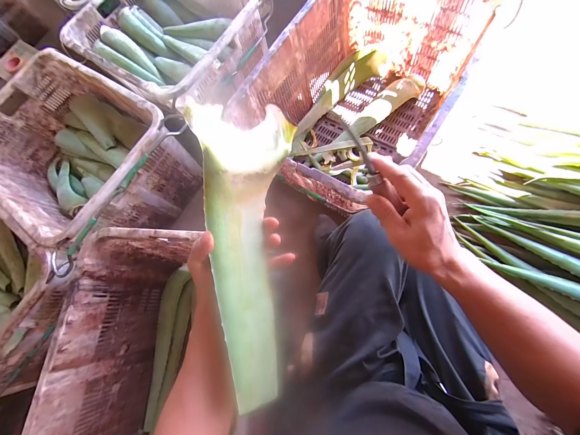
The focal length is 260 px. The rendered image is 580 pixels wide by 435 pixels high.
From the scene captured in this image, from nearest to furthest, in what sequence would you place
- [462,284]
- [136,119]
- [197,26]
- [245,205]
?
[462,284] → [245,205] → [197,26] → [136,119]

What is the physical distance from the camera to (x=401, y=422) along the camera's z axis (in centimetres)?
34.1

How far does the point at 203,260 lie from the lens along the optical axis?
0.310 m

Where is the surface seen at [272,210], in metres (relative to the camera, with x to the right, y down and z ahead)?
(-0.064, -0.024, 0.946)

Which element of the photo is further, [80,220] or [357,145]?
[357,145]

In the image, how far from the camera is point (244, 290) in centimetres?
31.3

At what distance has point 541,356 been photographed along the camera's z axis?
0.792ft

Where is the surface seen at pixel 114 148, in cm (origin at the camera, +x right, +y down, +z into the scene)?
(-60.7, -23.8, 90.5)

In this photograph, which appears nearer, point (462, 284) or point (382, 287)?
point (462, 284)

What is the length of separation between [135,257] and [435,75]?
120.1cm

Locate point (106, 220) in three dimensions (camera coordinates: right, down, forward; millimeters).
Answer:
(-550, 9, 783)

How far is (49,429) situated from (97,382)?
11.0 cm

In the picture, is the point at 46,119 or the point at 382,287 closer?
the point at 382,287

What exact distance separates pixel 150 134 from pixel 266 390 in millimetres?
701

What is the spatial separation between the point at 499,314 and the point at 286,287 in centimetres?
72.8

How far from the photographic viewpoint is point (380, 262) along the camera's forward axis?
15.89 inches

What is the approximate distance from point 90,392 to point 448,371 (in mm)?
804

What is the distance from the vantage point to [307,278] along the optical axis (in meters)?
0.938

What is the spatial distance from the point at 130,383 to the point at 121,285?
307mm

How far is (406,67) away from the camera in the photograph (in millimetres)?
999

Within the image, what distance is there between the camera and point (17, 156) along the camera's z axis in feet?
3.433

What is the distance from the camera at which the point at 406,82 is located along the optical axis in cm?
96.5

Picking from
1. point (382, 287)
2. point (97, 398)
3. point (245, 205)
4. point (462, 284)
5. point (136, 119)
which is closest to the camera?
point (462, 284)
